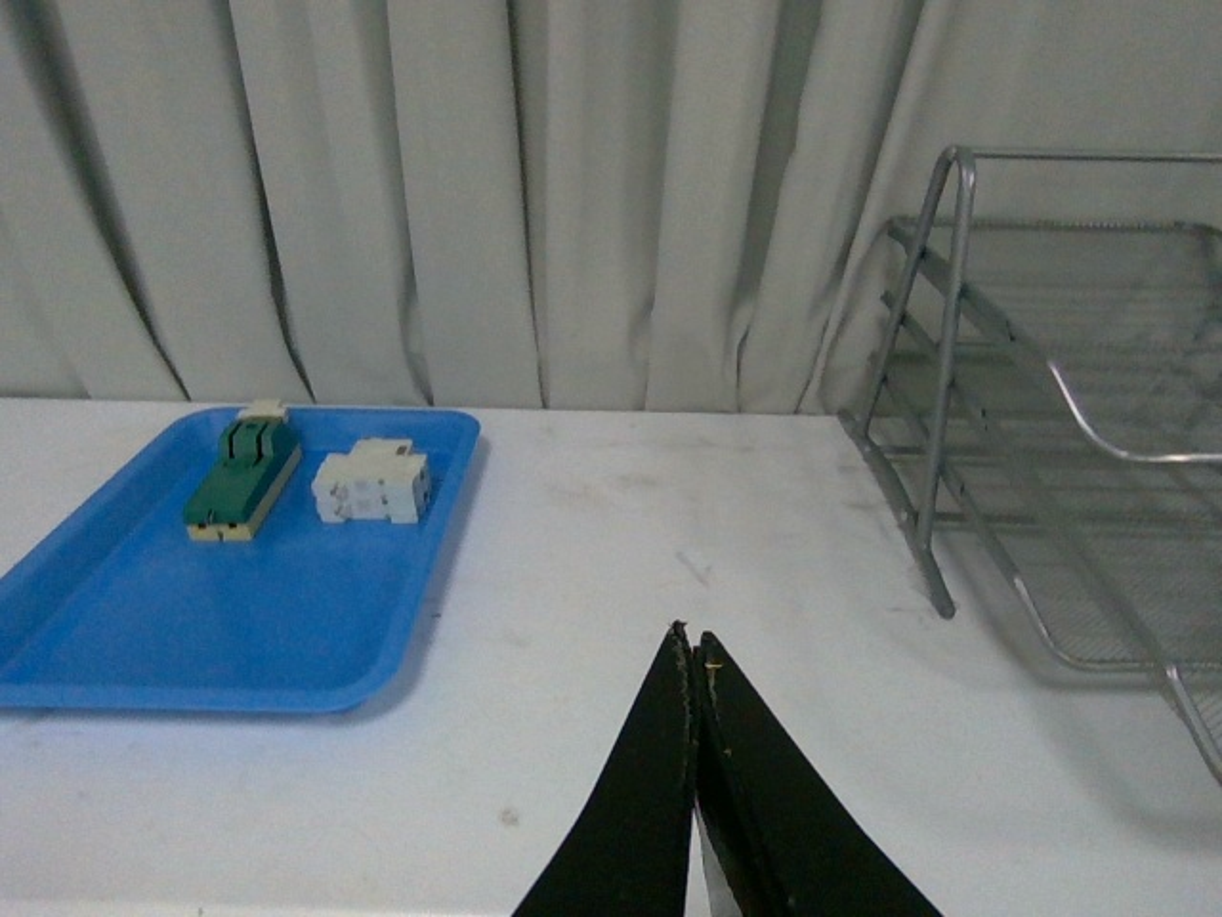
Question: What width must the gripper clear to close on the white blocky component?
Answer: 8.1cm

Question: Tell me how far into the scene the green-and-beige switch sits, measured from the camera.
Answer: 56.8cm

Question: need width of the green-and-beige switch
Answer: 5.4cm

Question: Range to the white blocky component?
Answer: 55.2cm

